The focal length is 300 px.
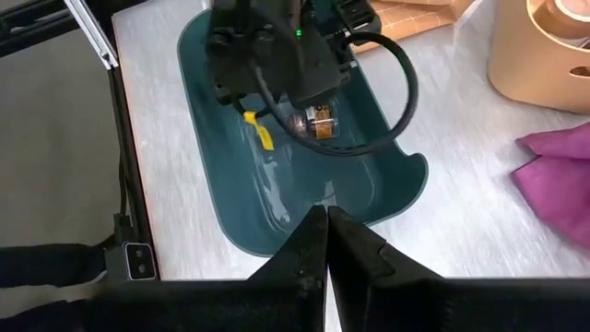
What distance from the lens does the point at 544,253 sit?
32.8 centimetres

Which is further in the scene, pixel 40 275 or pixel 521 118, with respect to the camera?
pixel 40 275

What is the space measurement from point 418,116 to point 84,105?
1.68 meters

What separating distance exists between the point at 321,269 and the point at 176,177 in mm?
380

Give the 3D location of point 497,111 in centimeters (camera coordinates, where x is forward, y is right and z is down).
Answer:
(38.2, 25.5, -7.2)

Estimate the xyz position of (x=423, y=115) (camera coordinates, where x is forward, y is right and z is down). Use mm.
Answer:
(391, 163, -67)

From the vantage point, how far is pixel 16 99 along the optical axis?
1564 mm

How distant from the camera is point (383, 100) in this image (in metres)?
0.40

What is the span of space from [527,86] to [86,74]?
188.7cm

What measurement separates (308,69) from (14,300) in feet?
5.22

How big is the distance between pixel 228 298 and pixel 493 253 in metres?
0.38

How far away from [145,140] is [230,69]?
0.28m

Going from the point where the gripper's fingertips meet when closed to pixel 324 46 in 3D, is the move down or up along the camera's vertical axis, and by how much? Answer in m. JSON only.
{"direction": "up", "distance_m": 0.118}

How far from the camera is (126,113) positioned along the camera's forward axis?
441 mm

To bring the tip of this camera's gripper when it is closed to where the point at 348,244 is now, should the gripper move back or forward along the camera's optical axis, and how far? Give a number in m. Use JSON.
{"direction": "back", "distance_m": 0.035}

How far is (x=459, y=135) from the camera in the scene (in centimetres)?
37.8

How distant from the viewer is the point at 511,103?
0.38 m

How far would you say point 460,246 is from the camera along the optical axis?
1.111 feet

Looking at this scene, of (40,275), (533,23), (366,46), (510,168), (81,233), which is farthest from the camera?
(81,233)

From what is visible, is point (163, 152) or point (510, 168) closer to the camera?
point (510, 168)

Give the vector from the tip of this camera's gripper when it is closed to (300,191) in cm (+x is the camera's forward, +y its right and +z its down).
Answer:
(26.6, -0.9, 1.3)

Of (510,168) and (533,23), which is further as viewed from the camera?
(510,168)

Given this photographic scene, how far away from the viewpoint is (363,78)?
1.118 feet

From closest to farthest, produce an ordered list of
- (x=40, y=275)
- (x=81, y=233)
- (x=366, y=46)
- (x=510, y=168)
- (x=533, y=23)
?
(x=533, y=23), (x=510, y=168), (x=366, y=46), (x=40, y=275), (x=81, y=233)

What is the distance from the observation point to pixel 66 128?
1462 mm

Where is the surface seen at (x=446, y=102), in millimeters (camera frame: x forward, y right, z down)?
(393, 195, -84)

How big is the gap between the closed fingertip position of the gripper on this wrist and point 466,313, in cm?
7.4
